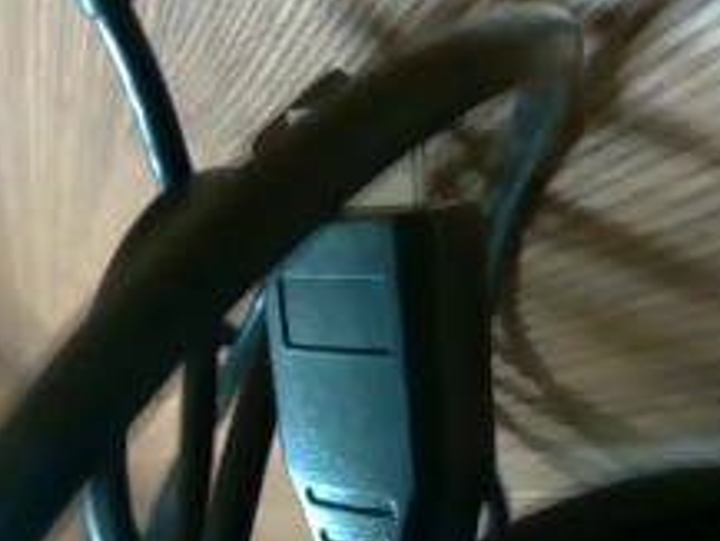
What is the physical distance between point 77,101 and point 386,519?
20.2 cm

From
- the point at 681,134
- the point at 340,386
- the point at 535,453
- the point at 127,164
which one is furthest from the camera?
the point at 127,164

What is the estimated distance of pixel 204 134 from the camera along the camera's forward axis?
0.22 meters

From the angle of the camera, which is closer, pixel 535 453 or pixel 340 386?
pixel 340 386

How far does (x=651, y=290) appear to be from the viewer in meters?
0.14

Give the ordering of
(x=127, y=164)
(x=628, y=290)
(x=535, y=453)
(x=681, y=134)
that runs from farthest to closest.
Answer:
(x=127, y=164) > (x=535, y=453) > (x=628, y=290) > (x=681, y=134)

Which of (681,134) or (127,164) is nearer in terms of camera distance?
(681,134)

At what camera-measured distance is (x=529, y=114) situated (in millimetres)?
134

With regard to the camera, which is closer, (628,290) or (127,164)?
(628,290)

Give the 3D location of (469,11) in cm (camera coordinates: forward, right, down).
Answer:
(13.2, 1.3, -3.1)

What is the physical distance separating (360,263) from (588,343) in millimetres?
97

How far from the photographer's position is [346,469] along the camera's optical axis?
0.265 ft

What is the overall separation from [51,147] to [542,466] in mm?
168

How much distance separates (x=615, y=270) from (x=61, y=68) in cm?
15.2

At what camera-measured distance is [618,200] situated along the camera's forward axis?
13.6 cm

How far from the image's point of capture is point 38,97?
28.0cm

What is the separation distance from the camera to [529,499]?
0.23 m

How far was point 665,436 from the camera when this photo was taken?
170 mm

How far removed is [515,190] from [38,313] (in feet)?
1.37

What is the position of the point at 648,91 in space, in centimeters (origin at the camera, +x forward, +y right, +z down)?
(11.9, 3.2, -2.0)

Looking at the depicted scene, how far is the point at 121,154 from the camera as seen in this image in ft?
0.87

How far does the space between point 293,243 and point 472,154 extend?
73mm

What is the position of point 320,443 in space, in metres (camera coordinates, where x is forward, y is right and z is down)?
(0.082, -0.003, 0.013)
